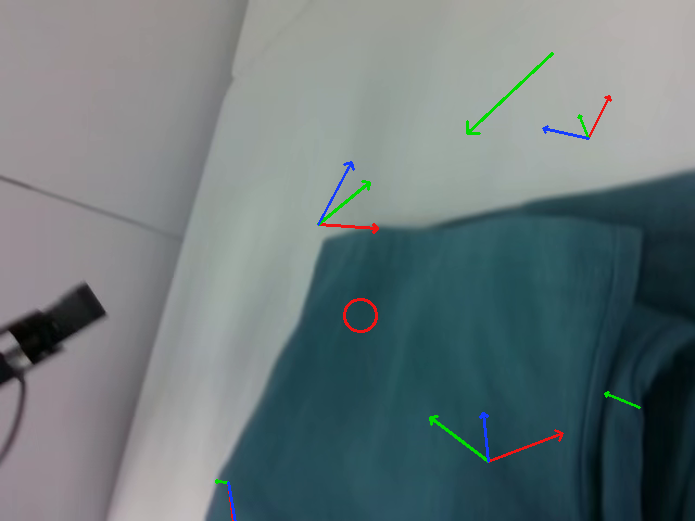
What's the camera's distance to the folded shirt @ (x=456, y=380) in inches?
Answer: Approximately 10.9 inches.
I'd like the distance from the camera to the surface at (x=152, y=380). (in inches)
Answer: Approximately 30.5 inches.
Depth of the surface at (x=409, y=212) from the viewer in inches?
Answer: Approximately 14.6 inches.
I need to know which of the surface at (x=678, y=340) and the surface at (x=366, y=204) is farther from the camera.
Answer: The surface at (x=366, y=204).
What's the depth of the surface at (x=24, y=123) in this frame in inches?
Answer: Approximately 31.7 inches.
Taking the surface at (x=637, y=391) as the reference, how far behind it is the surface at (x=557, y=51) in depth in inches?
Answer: Approximately 4.0 inches.
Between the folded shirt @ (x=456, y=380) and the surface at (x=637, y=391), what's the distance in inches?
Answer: Approximately 3.6 inches.
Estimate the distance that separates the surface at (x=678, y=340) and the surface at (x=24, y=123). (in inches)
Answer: Approximately 31.9 inches.
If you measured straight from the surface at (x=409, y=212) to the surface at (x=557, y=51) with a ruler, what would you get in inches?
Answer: Approximately 4.5 inches.
